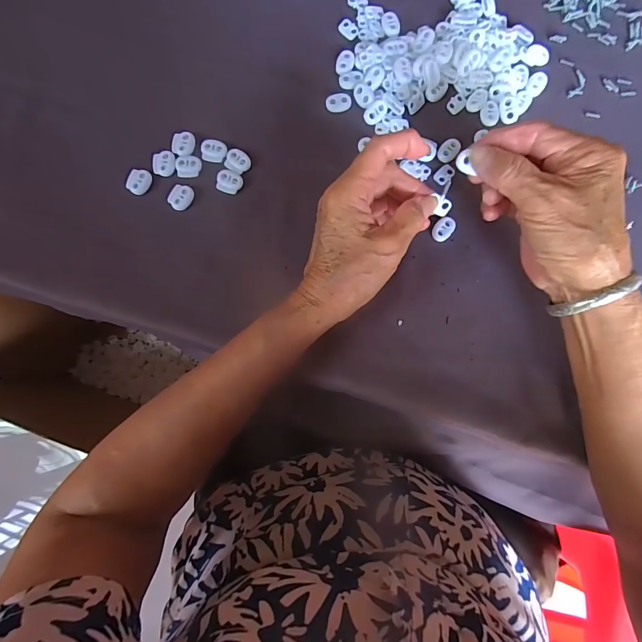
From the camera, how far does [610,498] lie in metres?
0.264

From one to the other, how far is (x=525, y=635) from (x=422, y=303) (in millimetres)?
260

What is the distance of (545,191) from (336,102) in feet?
0.647

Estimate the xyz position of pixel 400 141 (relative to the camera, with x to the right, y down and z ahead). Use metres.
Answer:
(0.052, -0.118, 0.238)

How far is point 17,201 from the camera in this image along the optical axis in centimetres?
32.1

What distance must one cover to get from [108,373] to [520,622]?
0.854m

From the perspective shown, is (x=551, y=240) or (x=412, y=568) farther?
(x=412, y=568)

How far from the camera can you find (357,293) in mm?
241

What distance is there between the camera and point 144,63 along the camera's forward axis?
0.352m

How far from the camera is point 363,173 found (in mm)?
235

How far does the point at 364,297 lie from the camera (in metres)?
0.246

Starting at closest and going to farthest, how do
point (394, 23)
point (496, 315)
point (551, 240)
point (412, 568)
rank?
point (551, 240)
point (412, 568)
point (496, 315)
point (394, 23)

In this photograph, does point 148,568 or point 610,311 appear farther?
point 148,568

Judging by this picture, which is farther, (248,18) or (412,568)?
(248,18)

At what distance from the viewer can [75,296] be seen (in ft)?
1.079

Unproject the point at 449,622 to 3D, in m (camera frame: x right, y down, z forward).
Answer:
(0.071, 0.167, 0.200)

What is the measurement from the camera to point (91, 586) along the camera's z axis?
194 mm

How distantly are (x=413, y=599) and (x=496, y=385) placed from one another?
16.4 centimetres

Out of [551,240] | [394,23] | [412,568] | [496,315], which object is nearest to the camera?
[551,240]

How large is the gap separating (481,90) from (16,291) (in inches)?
17.69

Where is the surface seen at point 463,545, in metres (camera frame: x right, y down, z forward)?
(0.109, 0.172, 0.277)

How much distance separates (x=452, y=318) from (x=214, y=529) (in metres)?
0.276

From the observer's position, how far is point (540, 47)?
0.321 m
